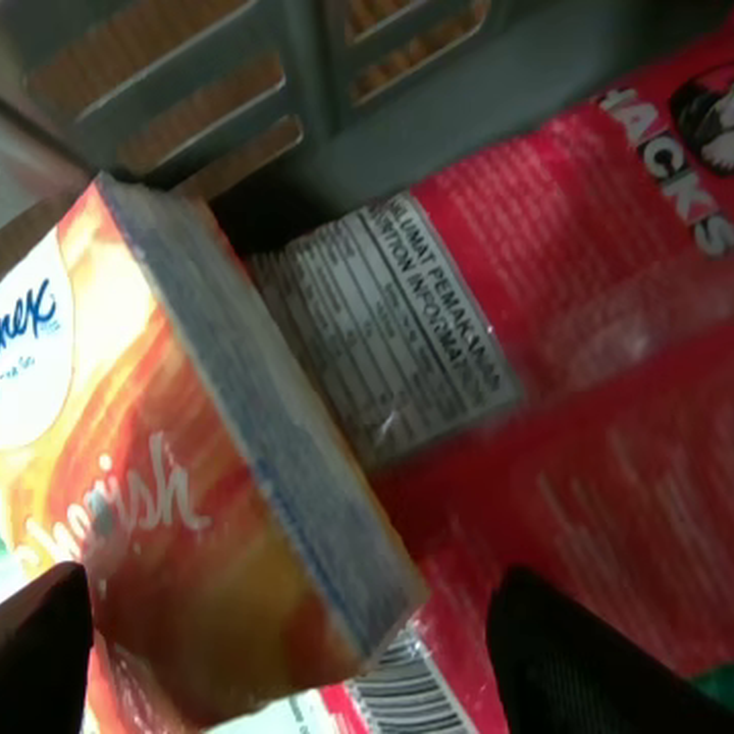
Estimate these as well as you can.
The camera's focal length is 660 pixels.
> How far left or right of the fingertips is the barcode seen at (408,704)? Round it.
right by 2 cm
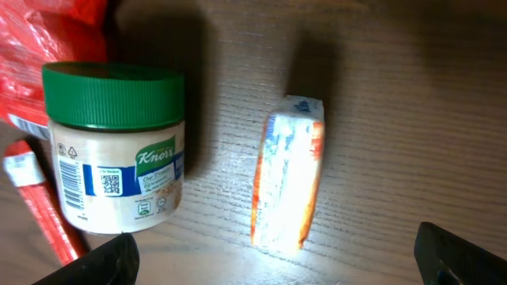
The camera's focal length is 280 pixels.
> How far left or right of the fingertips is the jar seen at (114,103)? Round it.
left by 7 cm
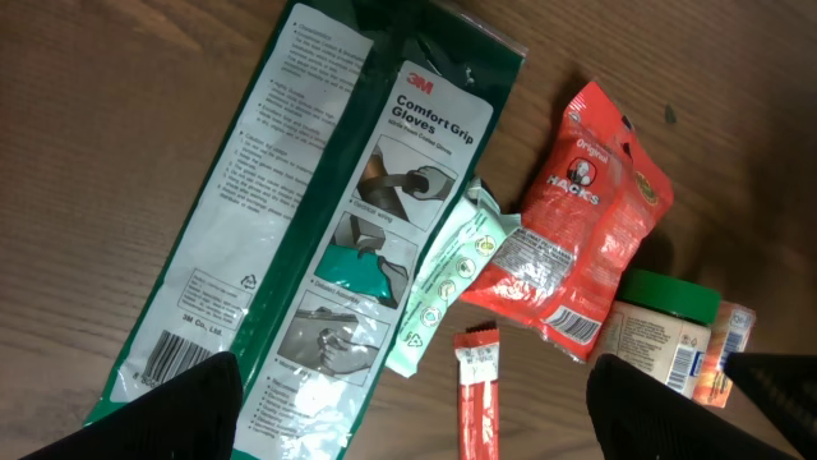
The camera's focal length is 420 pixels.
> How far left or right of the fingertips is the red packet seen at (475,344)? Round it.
right by 4 cm
